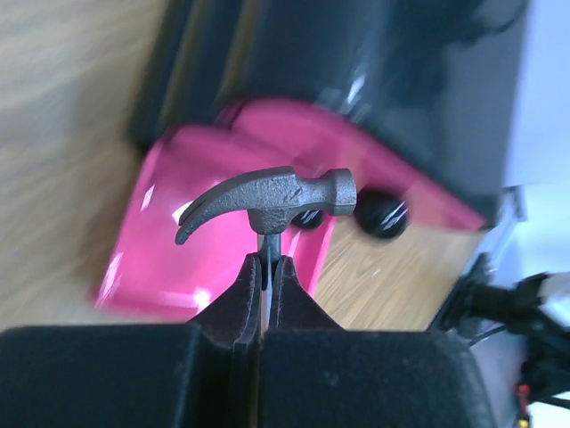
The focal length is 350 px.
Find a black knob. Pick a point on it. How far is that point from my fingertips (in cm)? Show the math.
Where the fingertips would meet: pixel (272, 262), depth ≈ 14.9 cm
Black knob: pixel (380, 213), depth ≈ 17.3 cm
Ahead = object depth - fingertip depth = 17.3 - 14.9 = 2.4 cm
Right of the fingertips ≈ 5.3 cm
Down from the fingertips ≈ -2.1 cm
Straight-line distance = sqrt(ahead^2 + right^2 + down^2) = sqrt(2.4^2 + 5.3^2 + (-2.1)^2) = 6.2 cm
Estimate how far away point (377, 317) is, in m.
0.451
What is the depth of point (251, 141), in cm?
16.2
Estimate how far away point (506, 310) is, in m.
0.558
